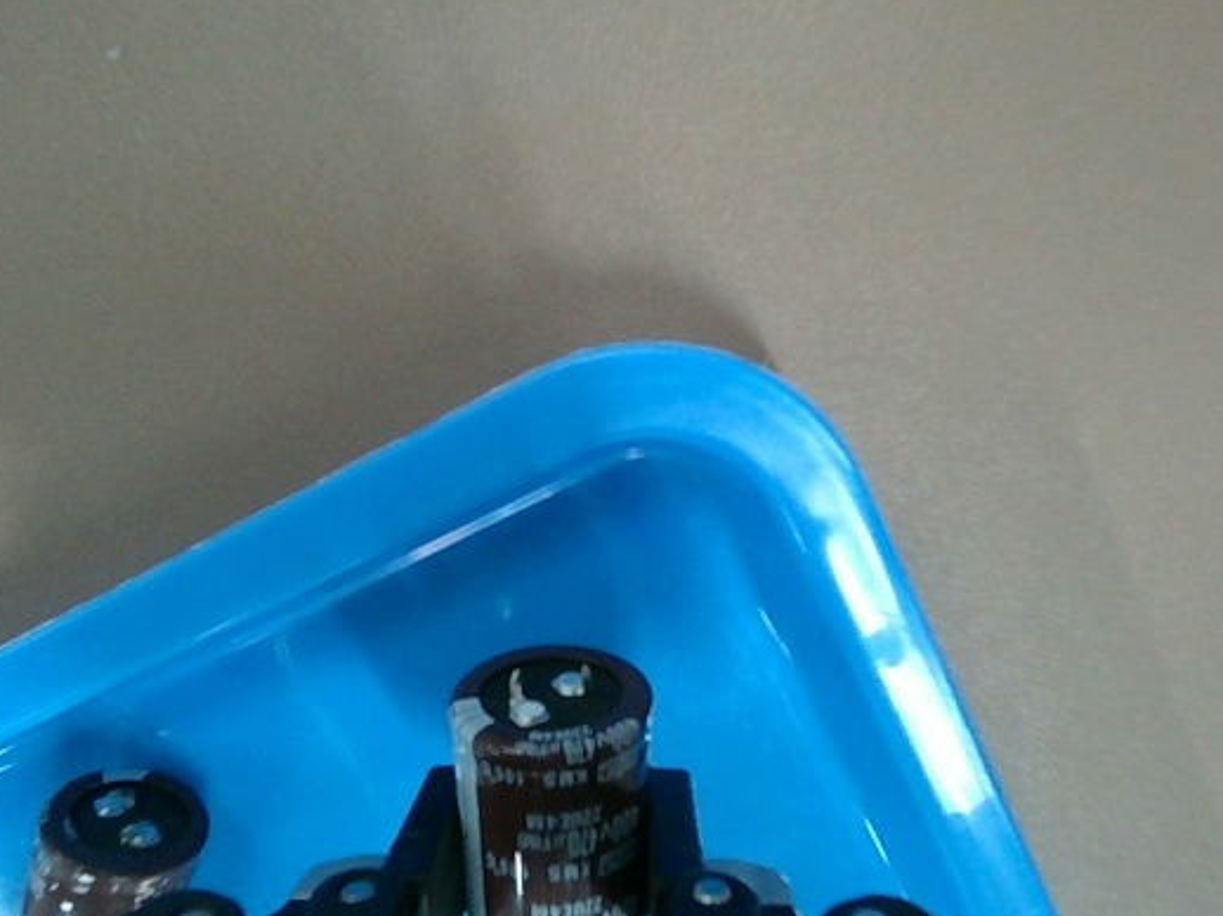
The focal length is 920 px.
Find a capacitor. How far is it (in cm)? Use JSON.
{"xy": [546, 721], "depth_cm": 13.4}
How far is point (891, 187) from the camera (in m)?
0.157
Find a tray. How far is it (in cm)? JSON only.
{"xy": [645, 504], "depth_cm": 16.9}
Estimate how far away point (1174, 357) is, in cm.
16.5
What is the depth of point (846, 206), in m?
0.158
